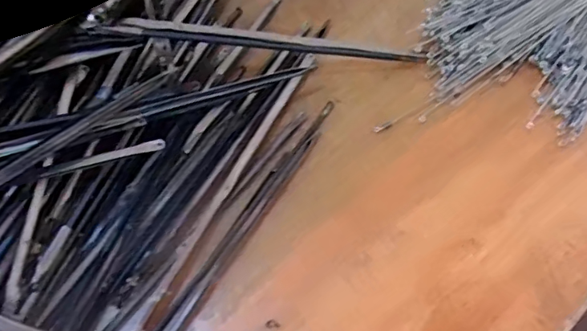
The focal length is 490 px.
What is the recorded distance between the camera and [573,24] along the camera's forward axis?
0.279 meters

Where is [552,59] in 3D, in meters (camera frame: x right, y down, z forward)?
(0.142, -0.058, 0.270)

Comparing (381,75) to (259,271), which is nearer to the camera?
(259,271)

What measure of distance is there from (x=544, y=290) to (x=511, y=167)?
6.2 centimetres

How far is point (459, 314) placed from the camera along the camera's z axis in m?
0.222

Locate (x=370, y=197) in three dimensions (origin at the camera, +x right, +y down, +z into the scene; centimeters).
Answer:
(3.8, 1.6, 24.2)

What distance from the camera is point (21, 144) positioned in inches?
8.05

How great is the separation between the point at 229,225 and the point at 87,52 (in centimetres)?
10.3

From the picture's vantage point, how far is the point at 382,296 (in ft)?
0.739

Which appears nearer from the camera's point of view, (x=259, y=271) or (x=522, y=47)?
(x=259, y=271)

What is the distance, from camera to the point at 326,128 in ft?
0.856

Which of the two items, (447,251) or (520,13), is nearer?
(447,251)

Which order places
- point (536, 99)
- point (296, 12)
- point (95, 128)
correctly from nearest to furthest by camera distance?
point (95, 128), point (536, 99), point (296, 12)

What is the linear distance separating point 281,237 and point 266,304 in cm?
3.2

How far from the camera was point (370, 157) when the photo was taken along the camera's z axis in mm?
253

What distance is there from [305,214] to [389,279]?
50 millimetres

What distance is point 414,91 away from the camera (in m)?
0.270

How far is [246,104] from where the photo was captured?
0.261m

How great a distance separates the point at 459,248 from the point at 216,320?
0.118 metres

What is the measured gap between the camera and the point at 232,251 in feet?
0.758

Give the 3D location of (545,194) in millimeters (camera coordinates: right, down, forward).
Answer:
(127, 14, 248)

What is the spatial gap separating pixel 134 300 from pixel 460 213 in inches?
6.28

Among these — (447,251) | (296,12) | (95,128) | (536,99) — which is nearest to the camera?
(95,128)
